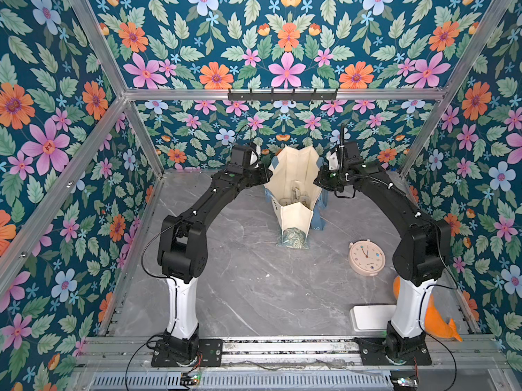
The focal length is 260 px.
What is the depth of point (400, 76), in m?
0.911
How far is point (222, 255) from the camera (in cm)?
96.5
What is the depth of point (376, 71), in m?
0.892
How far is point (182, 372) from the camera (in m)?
0.731
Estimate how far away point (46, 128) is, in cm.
65.3
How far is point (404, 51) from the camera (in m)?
0.842
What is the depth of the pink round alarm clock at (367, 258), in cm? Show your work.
Edges: (367, 240), (367, 275)
Physical size ≈ 13.3 cm
Size in the image = 275 - 240 = 35 px
Distance = focal length × physical size / size in the image = 260 × 13.3 / 35 = 98.8 cm
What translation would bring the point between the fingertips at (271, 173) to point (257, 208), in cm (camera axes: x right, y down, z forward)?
-5.9, 13.9, 14.8
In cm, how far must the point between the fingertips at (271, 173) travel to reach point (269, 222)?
22.2
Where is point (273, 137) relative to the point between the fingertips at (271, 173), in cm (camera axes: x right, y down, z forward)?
1.1, -17.3, 17.7
